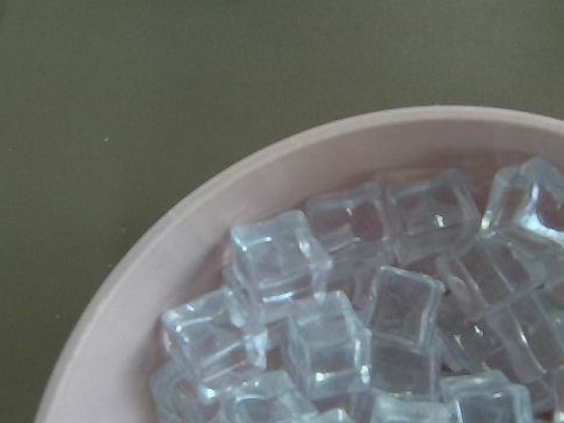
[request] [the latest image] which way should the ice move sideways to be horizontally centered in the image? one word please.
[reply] left
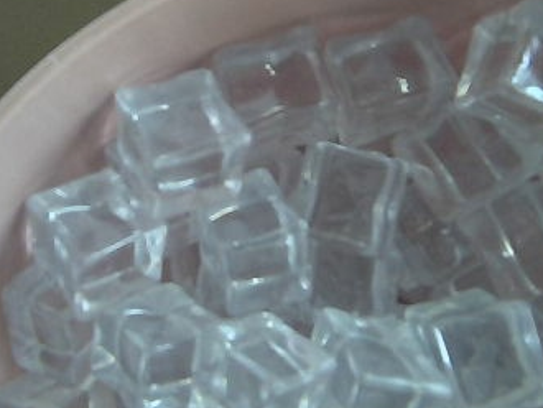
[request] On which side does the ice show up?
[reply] left
